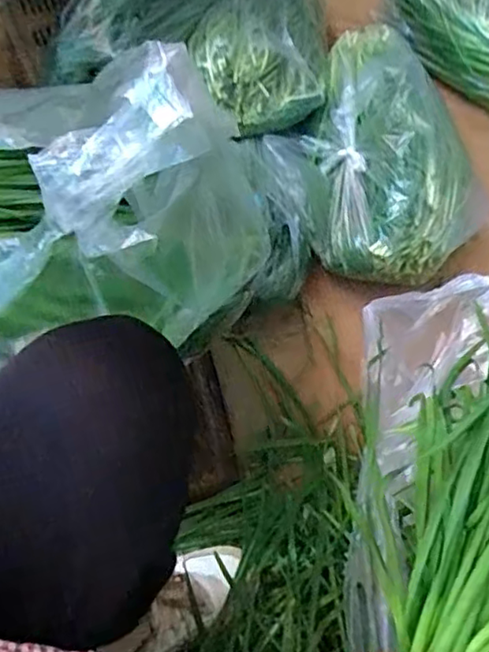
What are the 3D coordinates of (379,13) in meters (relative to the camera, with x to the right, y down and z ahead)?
(0.273, -0.628, 1.232)

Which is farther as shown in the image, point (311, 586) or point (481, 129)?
point (481, 129)

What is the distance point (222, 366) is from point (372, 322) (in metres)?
0.26

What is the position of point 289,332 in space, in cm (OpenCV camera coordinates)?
(6.8, 0.9, 92.5)

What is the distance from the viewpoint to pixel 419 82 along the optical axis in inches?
33.00

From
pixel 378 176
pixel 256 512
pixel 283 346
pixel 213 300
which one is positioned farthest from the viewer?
pixel 283 346

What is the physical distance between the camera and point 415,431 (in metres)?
0.54

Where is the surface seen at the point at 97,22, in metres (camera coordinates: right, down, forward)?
(-0.245, -0.512, 1.071)

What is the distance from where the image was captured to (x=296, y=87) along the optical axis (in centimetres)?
102.2

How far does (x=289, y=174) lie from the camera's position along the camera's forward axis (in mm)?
869

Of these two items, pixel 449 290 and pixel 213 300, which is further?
pixel 449 290

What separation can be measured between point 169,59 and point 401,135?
0.59 m

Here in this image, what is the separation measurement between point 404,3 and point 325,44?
172 mm

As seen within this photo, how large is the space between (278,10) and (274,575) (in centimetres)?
99.8

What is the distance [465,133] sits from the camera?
1137mm

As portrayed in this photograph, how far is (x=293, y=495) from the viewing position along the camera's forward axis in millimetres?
763

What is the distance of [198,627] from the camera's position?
0.63 metres

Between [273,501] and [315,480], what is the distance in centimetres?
5.8

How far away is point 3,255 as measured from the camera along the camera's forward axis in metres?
0.44

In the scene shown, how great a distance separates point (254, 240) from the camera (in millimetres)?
541

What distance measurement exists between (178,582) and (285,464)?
0.694 feet

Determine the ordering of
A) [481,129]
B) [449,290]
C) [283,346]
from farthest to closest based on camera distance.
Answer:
[481,129], [283,346], [449,290]

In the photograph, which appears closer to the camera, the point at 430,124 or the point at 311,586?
the point at 311,586
